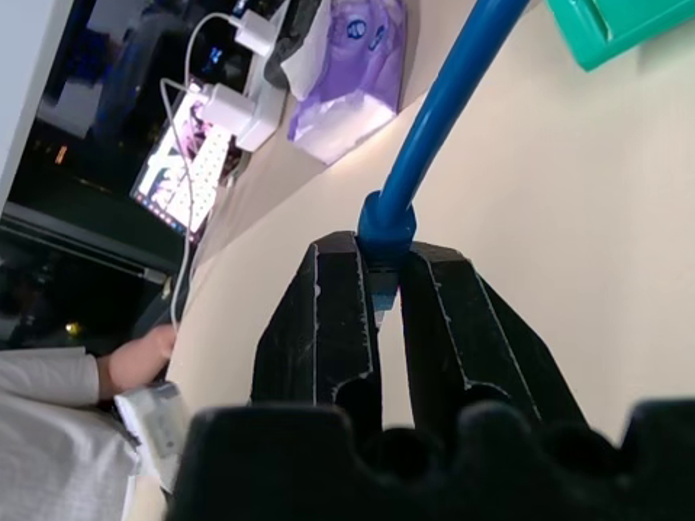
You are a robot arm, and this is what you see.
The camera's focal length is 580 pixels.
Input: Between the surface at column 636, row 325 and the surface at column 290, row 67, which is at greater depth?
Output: The surface at column 290, row 67.
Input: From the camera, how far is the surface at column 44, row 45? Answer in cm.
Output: 103.7 cm.
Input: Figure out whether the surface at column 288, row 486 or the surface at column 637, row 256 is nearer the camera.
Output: The surface at column 288, row 486.
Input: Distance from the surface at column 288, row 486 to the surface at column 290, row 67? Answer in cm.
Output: 41.1 cm.
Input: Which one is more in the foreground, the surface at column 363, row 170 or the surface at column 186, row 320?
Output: The surface at column 363, row 170.
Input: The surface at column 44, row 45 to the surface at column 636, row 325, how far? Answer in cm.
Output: 114.8 cm.
